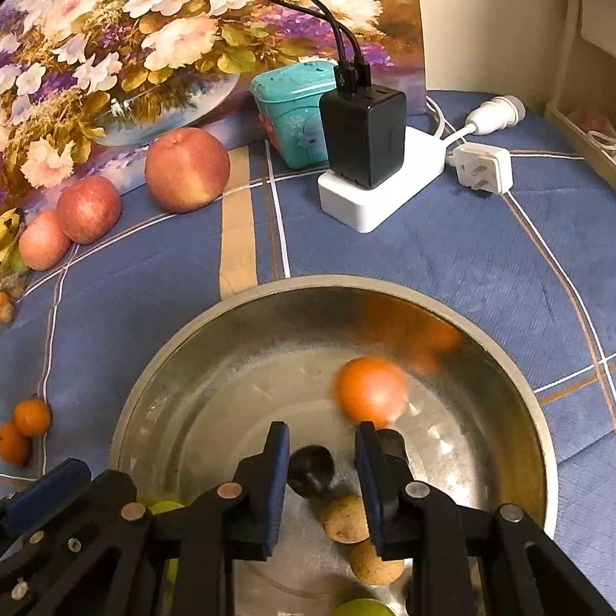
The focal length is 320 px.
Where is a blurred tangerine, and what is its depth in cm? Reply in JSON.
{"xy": [371, 390], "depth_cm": 15.7}
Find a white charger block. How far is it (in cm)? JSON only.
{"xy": [372, 197], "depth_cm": 19.3}
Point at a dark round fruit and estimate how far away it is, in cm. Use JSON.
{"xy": [312, 470], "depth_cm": 13.9}
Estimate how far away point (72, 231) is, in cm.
23.3
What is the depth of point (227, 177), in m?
0.240
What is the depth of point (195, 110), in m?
0.234
